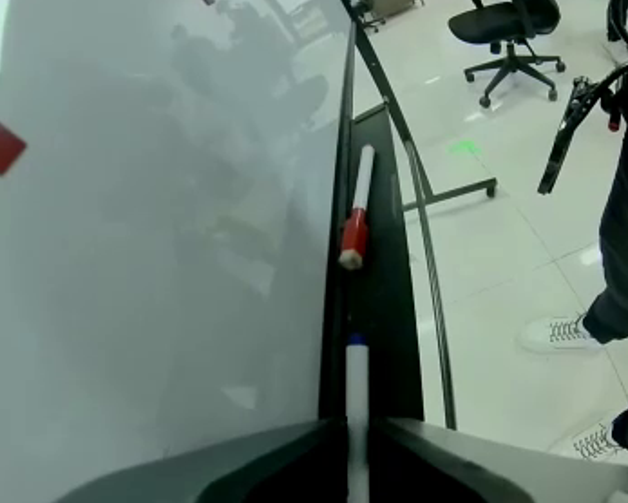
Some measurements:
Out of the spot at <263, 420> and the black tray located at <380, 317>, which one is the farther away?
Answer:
black tray located at <380, 317>
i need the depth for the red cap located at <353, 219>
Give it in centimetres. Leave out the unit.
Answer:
17.1
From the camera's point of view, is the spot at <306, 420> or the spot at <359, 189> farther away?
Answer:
spot at <359, 189>
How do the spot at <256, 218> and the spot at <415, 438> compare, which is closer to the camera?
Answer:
spot at <415, 438>
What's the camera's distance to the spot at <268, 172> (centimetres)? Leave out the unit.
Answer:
13.4
